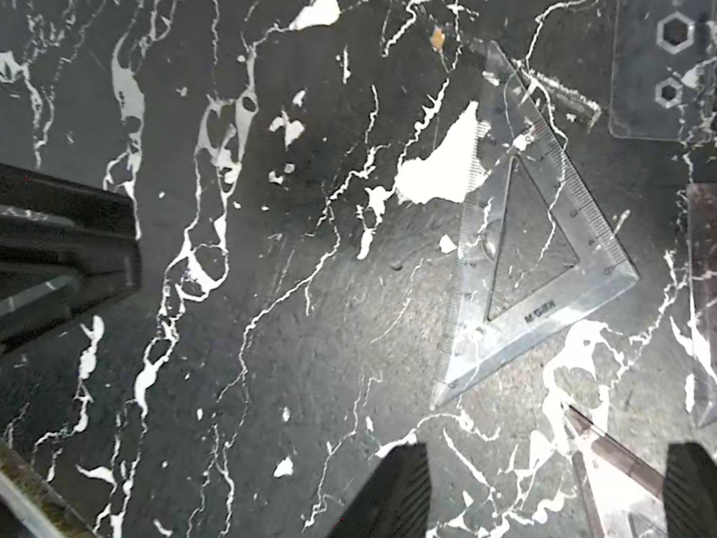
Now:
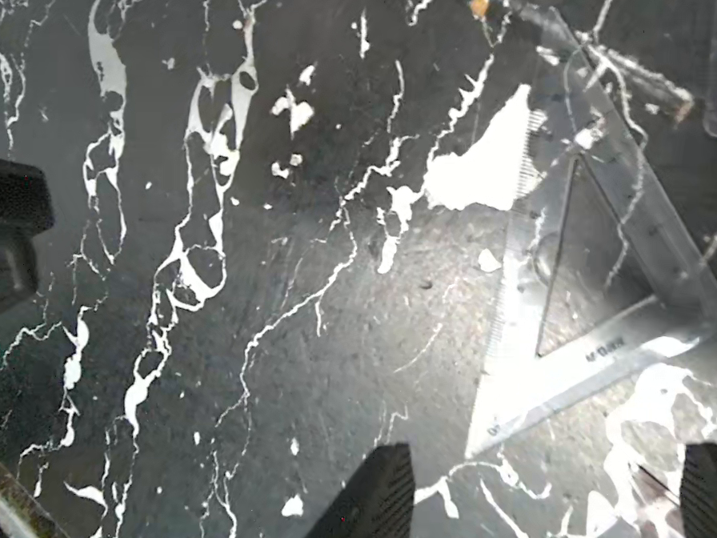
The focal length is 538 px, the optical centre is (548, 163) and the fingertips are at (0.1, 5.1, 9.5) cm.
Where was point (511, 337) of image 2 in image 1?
[466, 305]
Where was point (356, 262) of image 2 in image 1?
[339, 251]
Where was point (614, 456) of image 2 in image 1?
[550, 399]
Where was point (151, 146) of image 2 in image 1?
[165, 162]
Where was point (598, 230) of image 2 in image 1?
[532, 215]
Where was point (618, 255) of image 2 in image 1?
[548, 234]
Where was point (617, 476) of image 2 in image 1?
[552, 416]
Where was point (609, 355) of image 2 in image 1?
[543, 315]
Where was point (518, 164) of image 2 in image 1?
[469, 164]
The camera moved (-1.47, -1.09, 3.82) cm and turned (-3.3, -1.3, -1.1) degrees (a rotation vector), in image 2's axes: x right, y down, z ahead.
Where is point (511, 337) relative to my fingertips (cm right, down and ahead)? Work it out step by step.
Same point in image 1: (466, 305)
Lens distortion: small
Corrected for the turn = (466, 305) rotated by (3.3, 1.3, 1.1) degrees = (477, 270)
Parallax in y = 270 - 337 = -67 px
Pixels from centre = 270 - 163 = 107 px
Depth = (focal length × move down - pixels from centre × move ahead) / parallax = (538 × (-1.09) - 107 × 3.82) / (-67) = (-586.42 - 408.74) / (-67) = -995.16 / (-67) = 14.9 cm
Right of the camera ≈ -1.0 cm
Down from the camera ≈ 4.5 cm
From the fingertips = (right, down, depth) - fingertips = (-1.0, 4.5, 14.9) - (0.1, 5.1, 9.5) = (-1.1, -0.6, 5.4) cm
Between the fingers? no
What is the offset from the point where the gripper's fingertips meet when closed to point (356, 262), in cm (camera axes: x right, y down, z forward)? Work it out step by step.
Same point in image 1: (339, 251)
Lens distortion: small
Corrected for the turn = (339, 251) rotated by (3.3, 1.3, 1.1) degrees = (353, 215)
Parallax in y = 215 - 262 = -47 px
Pixels from centre = 215 - 163 = 52 px
Depth = (focal length × move down - pixels from centre × move ahead) / parallax = (538 × (-1.09) - 52 × 3.82) / (-47) = (-586.42 - 198.64) / (-47) = -785.06 / (-47) = 16.7 cm
Right of the camera ≈ -6.0 cm
Down from the camera ≈ 2.9 cm
From the fingertips = (right, down, depth) - fingertips = (-6.0, 2.9, 16.7) - (0.1, 5.1, 9.5) = (-6.1, -2.2, 7.2) cm
Between the fingers? no
